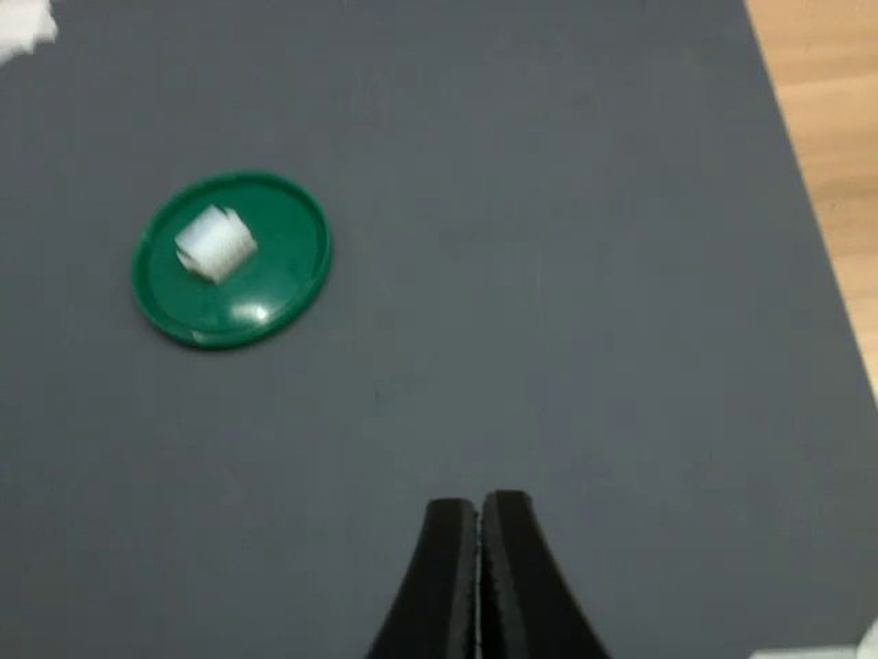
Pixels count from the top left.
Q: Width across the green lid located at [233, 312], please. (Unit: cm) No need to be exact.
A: 9 centimetres
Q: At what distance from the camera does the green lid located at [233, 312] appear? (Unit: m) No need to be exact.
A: 0.36 metres
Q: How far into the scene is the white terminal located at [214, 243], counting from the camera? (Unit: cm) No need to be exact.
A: 36 centimetres
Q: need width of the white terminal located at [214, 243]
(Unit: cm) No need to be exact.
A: 3 centimetres
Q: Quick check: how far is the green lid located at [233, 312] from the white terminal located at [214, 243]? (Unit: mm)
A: 30 millimetres
